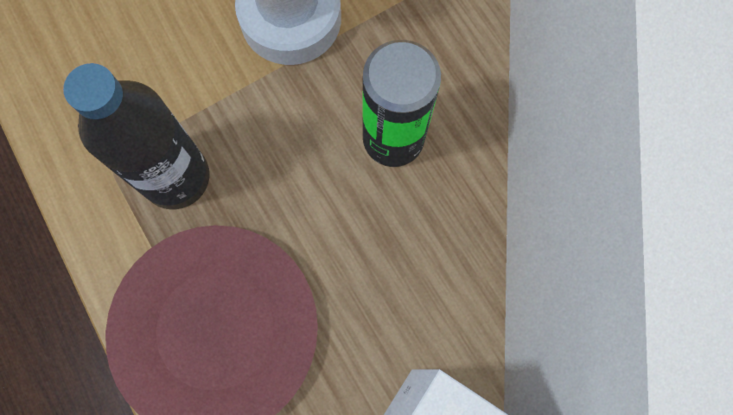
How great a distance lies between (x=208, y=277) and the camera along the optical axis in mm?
553

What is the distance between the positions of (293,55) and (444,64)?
134 mm

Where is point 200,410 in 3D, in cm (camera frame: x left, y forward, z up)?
(12.7, 52.3, -15.6)

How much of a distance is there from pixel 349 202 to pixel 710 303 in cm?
33.7

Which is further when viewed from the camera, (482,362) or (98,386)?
(98,386)

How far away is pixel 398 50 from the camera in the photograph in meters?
0.460

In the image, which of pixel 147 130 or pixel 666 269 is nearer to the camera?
pixel 666 269

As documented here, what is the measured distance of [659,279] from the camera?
279mm

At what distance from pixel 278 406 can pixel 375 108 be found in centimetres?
23.8

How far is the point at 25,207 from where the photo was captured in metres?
1.493

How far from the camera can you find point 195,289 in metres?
0.551

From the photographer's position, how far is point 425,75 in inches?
17.93

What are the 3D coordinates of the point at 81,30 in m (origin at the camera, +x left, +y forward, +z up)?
(0.255, 0.609, 0.158)

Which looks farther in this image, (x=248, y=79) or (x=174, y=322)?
(x=248, y=79)

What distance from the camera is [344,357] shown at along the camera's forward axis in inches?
21.38

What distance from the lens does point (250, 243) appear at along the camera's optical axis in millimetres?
550

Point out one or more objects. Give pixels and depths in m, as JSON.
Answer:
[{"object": "plate", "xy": [212, 326], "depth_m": 0.544}, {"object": "can", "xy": [398, 100], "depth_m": 0.451}, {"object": "bottle", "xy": [137, 137], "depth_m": 0.432}]

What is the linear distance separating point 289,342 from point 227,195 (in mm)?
135
